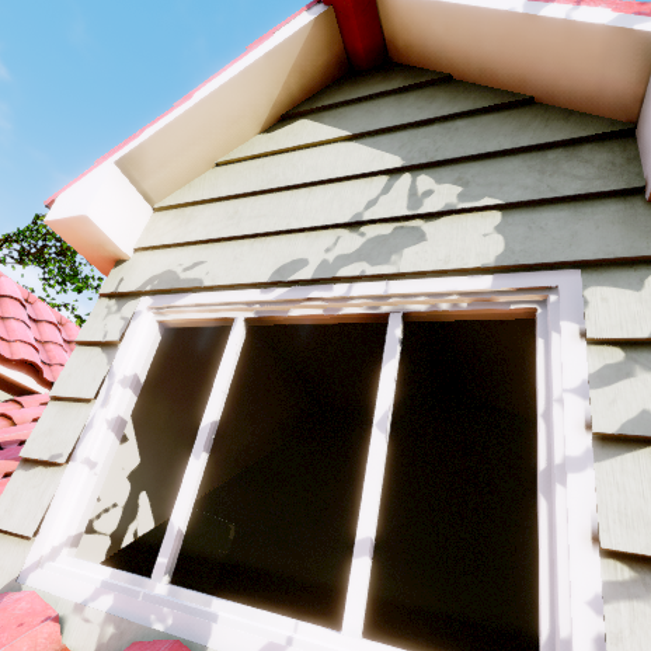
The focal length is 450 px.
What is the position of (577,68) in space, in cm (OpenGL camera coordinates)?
(78, 79, -153)

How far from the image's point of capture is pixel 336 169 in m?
1.88

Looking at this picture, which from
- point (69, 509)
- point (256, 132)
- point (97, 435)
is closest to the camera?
point (69, 509)

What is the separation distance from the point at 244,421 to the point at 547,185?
2.14 meters

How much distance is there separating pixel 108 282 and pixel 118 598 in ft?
4.32

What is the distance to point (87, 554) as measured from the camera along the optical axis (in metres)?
1.73

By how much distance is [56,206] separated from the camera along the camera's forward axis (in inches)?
77.0

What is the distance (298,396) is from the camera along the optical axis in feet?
12.0

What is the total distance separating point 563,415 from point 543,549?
0.31 metres

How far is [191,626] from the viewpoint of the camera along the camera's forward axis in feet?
3.54

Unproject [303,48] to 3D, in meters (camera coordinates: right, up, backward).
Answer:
(-0.11, 1.22, -2.10)

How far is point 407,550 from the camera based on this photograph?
21.9ft

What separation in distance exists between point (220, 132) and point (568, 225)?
154 centimetres

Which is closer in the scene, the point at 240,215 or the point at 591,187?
the point at 591,187

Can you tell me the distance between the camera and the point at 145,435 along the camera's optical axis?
6.75ft

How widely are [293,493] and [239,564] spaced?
2.59 metres

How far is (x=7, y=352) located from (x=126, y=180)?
10.3 feet

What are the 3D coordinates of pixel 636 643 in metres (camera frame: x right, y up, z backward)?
(0.58, -0.59, -0.82)

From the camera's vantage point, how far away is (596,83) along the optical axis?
1.51 meters

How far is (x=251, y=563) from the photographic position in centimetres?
813

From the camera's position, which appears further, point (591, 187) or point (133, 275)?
point (133, 275)

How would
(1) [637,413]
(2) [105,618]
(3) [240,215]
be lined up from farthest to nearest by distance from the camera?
1. (3) [240,215]
2. (2) [105,618]
3. (1) [637,413]
